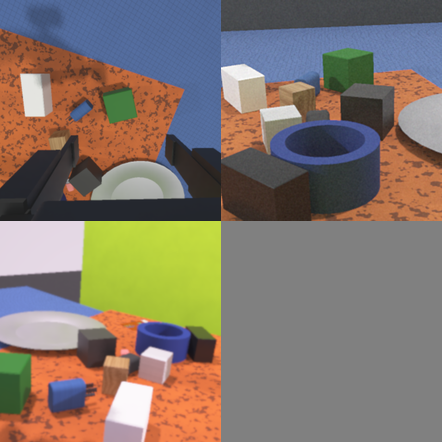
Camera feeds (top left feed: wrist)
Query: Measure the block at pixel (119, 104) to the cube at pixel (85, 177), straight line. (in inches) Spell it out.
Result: Seven inches.
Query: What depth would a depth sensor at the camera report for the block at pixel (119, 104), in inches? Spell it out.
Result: Thirteen inches.
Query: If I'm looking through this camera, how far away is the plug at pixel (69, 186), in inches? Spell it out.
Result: Seventeen inches.
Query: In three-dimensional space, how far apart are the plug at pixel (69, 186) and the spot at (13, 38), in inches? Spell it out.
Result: Fourteen inches.
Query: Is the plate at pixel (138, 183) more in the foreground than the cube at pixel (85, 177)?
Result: No.
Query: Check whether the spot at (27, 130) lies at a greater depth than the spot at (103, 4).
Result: Yes.
